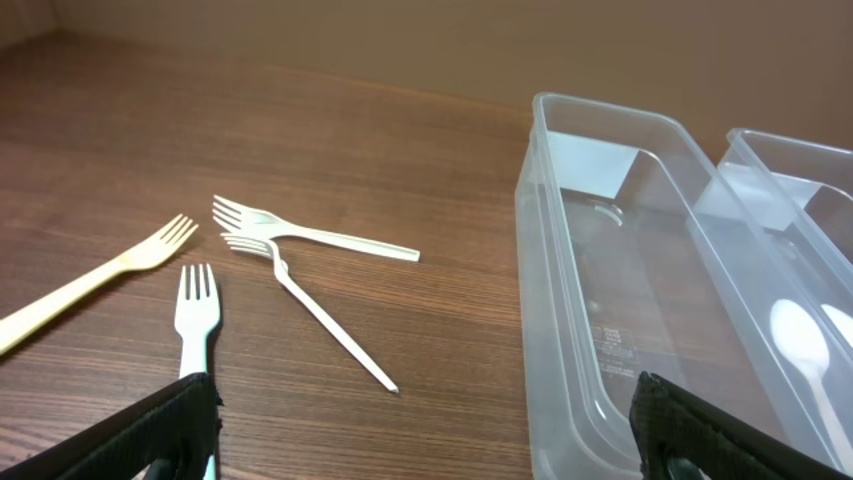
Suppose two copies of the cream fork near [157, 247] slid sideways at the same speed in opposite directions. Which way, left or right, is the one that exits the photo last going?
right
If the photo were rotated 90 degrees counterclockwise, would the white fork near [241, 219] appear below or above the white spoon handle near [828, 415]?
below
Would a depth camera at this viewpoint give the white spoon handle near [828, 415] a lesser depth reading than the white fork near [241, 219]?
yes
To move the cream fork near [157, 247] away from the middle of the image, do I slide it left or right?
left
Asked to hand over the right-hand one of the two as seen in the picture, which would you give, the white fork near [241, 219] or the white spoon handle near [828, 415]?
the white spoon handle
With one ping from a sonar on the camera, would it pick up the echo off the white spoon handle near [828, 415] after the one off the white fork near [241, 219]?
no
